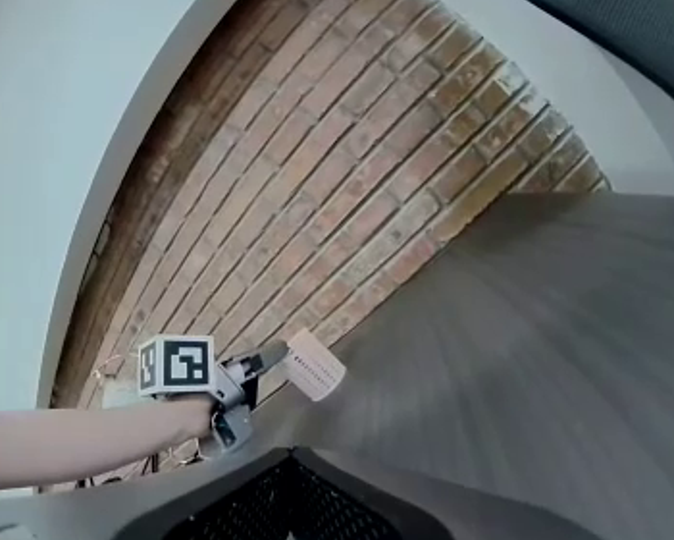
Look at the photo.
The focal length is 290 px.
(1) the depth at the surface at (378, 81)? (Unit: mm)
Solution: 533 millimeters
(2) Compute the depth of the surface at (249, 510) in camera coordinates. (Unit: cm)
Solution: 7.0 centimeters
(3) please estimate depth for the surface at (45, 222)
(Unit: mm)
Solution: 570 millimeters
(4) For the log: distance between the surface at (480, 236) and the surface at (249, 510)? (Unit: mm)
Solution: 502 millimeters
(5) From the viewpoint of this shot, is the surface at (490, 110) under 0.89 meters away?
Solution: Yes
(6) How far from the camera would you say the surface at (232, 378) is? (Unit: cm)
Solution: 30.9 centimeters
